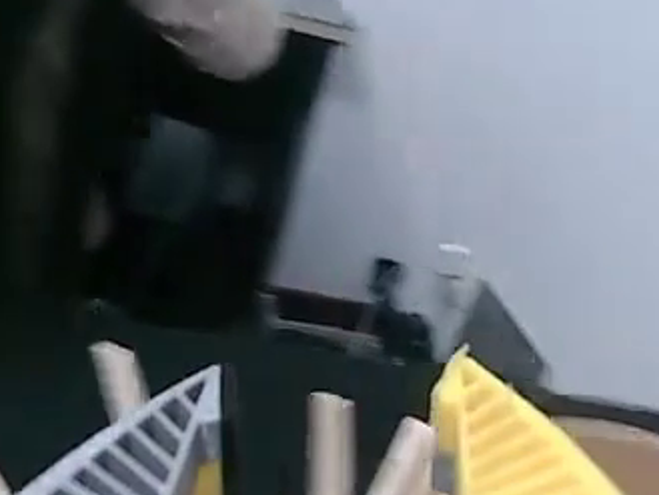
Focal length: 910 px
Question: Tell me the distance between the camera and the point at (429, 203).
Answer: approximately 60 inches

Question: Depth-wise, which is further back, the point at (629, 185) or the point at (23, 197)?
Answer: the point at (629, 185)

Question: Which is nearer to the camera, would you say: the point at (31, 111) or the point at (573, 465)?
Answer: the point at (573, 465)

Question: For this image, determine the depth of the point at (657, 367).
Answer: approximately 44 inches

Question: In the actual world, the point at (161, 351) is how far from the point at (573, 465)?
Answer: approximately 17 inches

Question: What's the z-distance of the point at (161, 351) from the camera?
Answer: approximately 20 inches

